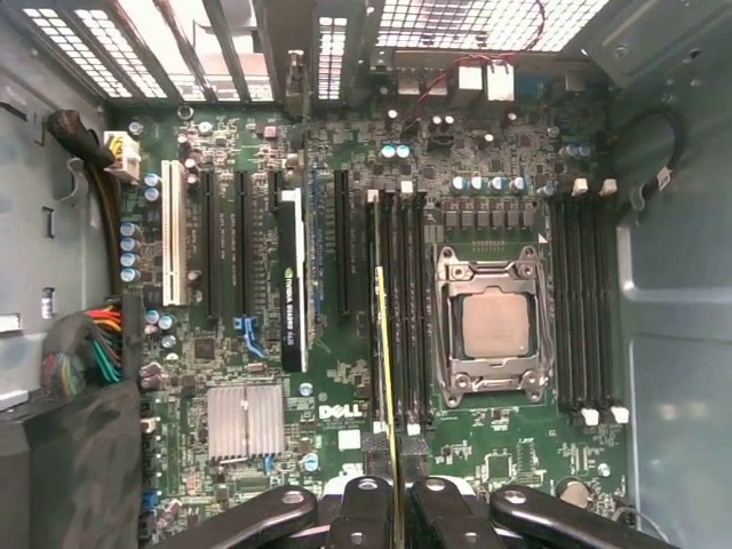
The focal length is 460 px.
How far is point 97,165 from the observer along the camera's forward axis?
23.7 cm

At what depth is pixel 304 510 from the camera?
98mm

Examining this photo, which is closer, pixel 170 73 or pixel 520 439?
pixel 170 73

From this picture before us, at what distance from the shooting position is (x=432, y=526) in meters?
0.095

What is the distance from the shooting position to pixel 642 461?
0.959 ft

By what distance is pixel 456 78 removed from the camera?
0.274 meters

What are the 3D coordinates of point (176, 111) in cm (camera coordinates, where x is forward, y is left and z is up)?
(28.2, 11.7, 10.6)

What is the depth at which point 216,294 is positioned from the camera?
0.277 m

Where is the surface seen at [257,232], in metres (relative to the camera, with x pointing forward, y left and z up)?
(0.284, 0.066, 0.030)

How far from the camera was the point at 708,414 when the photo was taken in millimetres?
241

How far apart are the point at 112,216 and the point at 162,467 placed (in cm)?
15.4

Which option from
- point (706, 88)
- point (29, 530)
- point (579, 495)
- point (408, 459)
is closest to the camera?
point (408, 459)

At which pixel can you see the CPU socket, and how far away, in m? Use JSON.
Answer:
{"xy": [496, 323], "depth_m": 0.290}

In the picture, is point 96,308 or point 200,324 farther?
point 200,324

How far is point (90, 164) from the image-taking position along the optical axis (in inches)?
9.31

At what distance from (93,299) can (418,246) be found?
0.634ft

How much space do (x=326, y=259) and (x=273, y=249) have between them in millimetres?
33

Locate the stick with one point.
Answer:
(387, 378)

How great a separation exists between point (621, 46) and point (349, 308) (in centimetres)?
20.9
